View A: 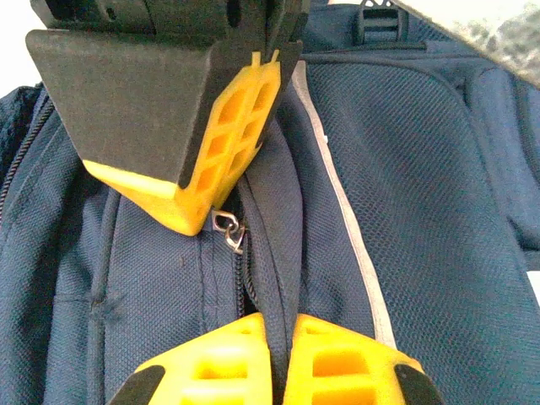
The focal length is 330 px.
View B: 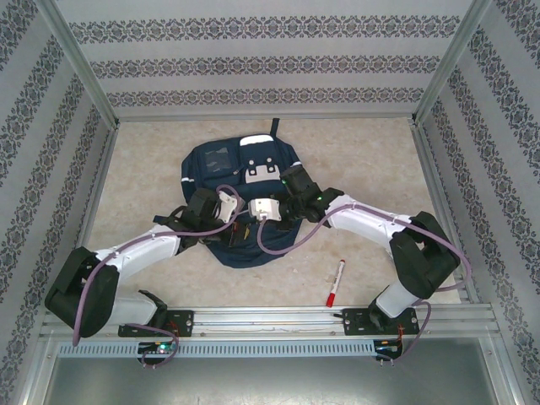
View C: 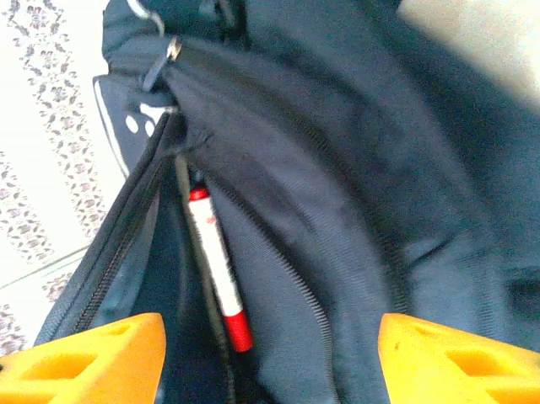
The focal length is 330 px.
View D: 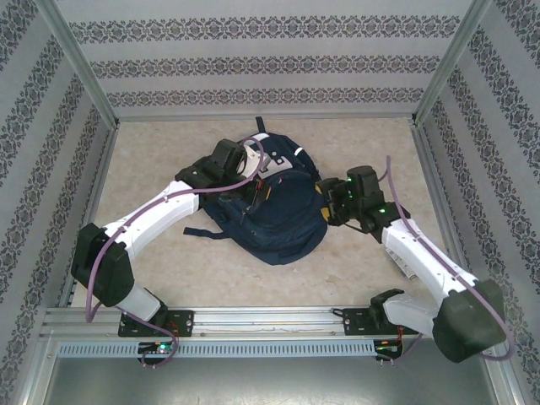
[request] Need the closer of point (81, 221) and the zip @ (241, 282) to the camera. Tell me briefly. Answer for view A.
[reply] The nearer one is the zip @ (241, 282).
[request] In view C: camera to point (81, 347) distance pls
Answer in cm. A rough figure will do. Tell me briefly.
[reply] It's about 7 centimetres away.
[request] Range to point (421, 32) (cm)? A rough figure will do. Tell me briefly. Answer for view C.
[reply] Approximately 16 centimetres.
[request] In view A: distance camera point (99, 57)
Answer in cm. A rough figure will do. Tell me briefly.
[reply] Point (99, 57) sits about 7 centimetres away.
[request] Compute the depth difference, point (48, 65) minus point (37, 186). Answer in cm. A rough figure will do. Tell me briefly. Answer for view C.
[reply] Estimated -15 centimetres.
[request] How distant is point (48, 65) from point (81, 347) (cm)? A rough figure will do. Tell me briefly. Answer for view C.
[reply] It's about 55 centimetres.
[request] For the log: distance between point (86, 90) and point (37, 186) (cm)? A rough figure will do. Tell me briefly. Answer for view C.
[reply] About 22 centimetres, straight-line.
